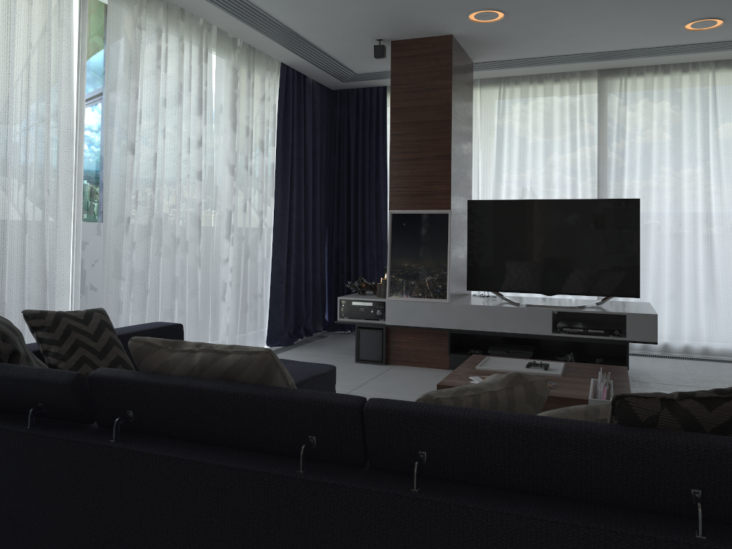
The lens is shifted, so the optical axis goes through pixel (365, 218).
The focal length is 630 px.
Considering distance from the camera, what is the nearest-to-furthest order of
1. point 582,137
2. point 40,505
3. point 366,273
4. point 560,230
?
1. point 40,505
2. point 560,230
3. point 582,137
4. point 366,273

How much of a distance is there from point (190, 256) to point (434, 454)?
3.46 metres

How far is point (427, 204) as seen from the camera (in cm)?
486

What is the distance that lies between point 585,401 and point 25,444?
2016mm

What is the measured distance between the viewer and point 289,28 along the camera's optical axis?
15.6ft

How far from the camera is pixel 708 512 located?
1227 millimetres

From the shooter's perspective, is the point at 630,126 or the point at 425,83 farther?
the point at 630,126

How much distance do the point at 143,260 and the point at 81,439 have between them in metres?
2.50

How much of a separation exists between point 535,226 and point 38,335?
339cm

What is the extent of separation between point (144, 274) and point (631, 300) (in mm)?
4181

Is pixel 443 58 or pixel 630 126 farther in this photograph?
pixel 630 126

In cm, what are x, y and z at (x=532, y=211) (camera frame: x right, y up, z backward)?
(124, 5, -472)

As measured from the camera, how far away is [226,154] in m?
4.95

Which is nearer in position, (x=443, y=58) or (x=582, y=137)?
(x=443, y=58)

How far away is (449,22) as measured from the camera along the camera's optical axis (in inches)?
180

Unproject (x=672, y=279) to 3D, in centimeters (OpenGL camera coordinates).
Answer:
(270, -54, -557)

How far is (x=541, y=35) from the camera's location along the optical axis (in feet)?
15.8

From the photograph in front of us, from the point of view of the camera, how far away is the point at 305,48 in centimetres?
526

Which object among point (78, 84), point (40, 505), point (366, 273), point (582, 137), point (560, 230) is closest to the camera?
point (40, 505)

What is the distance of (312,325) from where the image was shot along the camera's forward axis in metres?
6.45

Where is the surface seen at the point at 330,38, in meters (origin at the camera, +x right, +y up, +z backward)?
(-0.28, 1.42, -4.97)

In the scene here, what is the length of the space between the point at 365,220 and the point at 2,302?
154 inches

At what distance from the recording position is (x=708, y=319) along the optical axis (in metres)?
5.45
